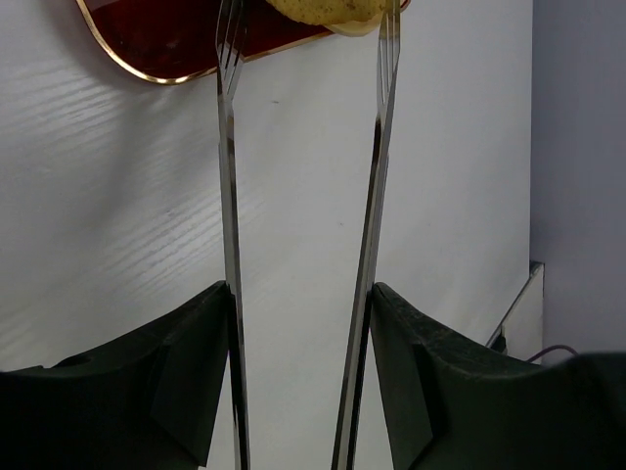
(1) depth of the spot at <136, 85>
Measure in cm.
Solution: Approx. 17.4 centimetres
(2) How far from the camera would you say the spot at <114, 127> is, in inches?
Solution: Approx. 6.7 inches
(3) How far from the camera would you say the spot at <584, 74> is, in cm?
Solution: Approx. 52.9 centimetres
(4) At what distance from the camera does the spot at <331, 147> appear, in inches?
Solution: Approx. 10.7 inches
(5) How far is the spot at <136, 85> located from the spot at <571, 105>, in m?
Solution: Approx. 0.610 metres
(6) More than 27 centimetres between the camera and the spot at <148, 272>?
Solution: No
